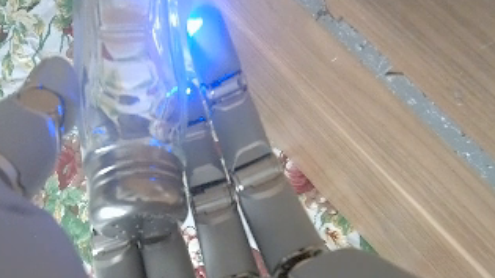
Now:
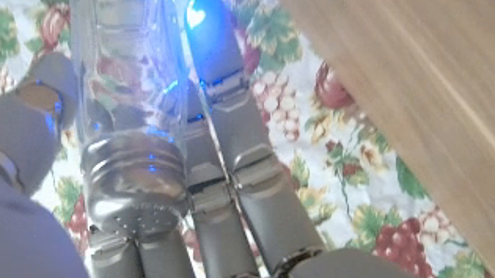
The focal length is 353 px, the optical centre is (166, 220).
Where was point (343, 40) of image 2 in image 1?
[296, 137]
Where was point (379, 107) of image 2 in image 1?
[335, 193]
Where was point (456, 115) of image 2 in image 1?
[406, 208]
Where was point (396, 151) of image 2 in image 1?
[358, 232]
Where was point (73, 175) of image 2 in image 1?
hidden
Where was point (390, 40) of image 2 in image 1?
[337, 141]
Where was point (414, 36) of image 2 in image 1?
[357, 141]
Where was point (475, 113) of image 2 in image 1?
[422, 208]
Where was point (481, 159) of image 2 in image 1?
[436, 246]
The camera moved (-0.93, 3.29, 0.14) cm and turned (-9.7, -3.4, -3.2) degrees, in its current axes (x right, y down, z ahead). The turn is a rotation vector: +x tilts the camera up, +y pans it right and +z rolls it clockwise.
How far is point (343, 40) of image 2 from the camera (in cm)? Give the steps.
Match in image 1: (296, 137)
Lens distortion: small, but non-square pixels can throw off triangulation
Depth by eye ≈ 38.7 cm
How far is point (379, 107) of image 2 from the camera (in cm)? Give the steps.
Match in image 1: (335, 193)
Lens distortion: small, but non-square pixels can throw off triangulation
Depth by eye ≈ 41.3 cm
